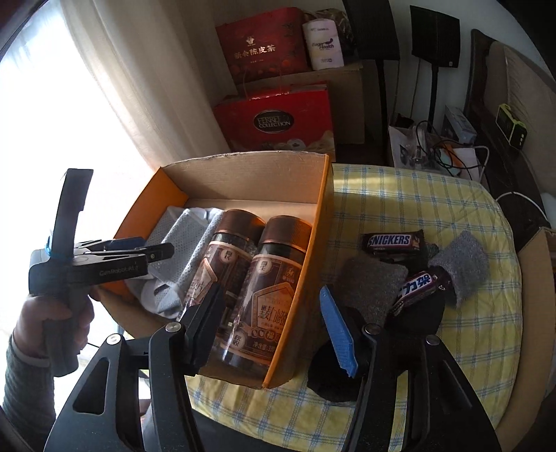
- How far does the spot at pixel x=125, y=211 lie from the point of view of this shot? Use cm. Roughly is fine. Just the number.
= 41
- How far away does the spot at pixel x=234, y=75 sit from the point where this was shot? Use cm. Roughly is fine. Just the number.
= 50
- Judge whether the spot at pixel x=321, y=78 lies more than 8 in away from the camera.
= yep
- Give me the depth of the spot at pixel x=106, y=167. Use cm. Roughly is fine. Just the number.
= 32
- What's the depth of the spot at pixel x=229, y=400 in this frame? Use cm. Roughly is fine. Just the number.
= 18
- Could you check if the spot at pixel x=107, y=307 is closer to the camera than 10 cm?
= nope
